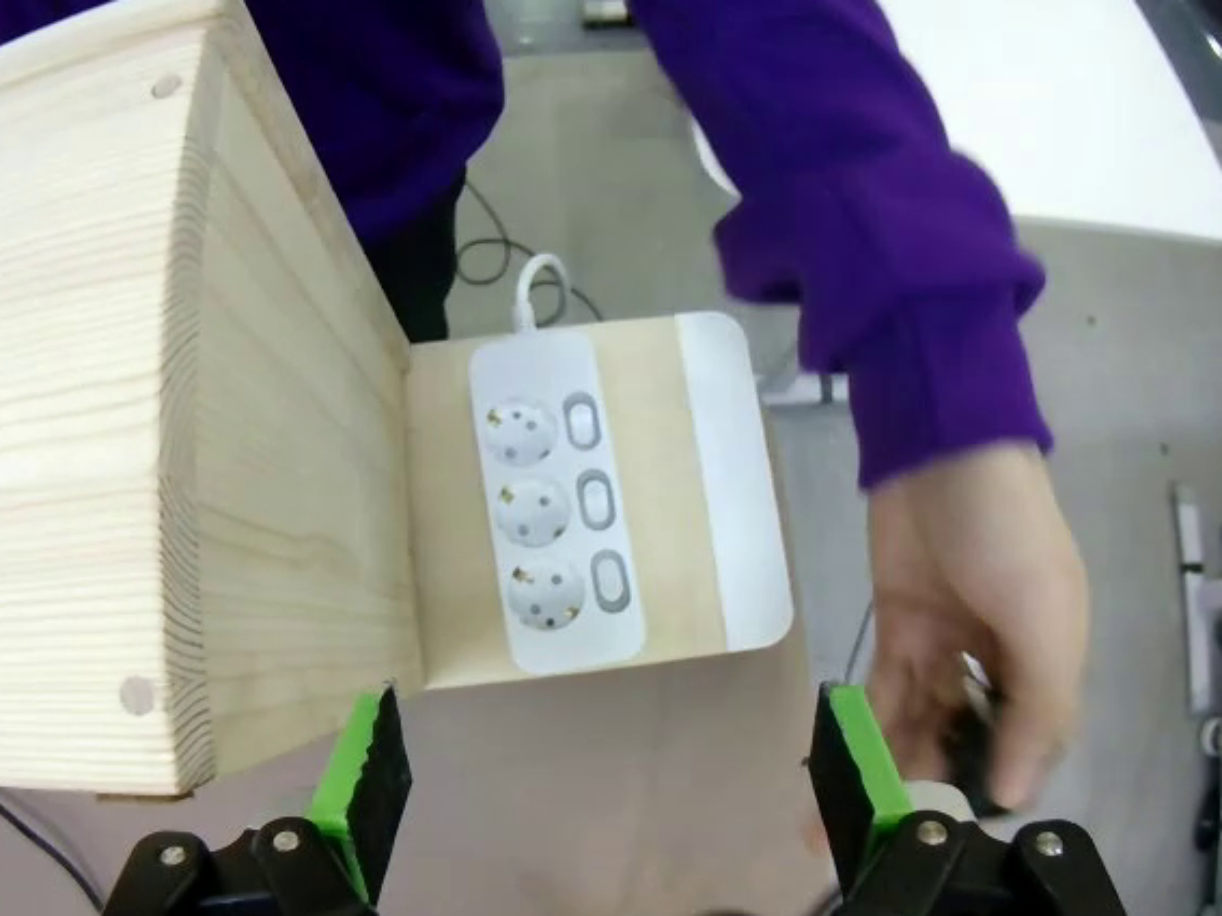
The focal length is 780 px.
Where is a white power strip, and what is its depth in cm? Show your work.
Location: (552, 490)
Endpoints: (527, 333), (582, 669)
Span in the image = sqrt((582 - 527)**2 + (669 - 333)**2) = 340 px
Actual span ~ 17.8 cm
Distance = focal length * actual span / span in the image = 780 * 17.8 / 340 = 40.8 cm
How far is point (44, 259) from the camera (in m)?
0.144
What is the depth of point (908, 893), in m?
0.081
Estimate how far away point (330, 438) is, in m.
0.274
